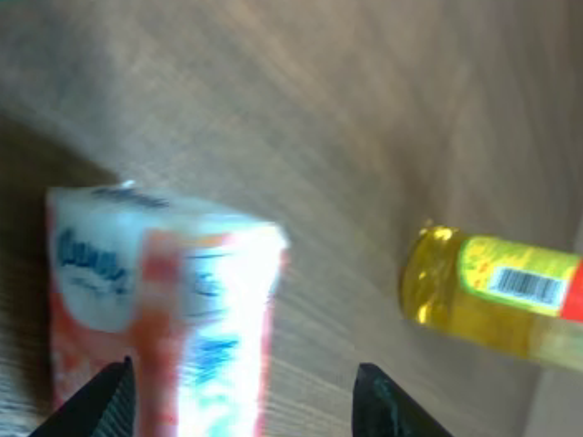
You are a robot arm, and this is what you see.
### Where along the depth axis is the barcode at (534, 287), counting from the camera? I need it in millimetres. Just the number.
248

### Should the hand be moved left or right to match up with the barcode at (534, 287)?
right

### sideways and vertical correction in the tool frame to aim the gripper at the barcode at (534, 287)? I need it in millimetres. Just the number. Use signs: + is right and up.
[134, -72]

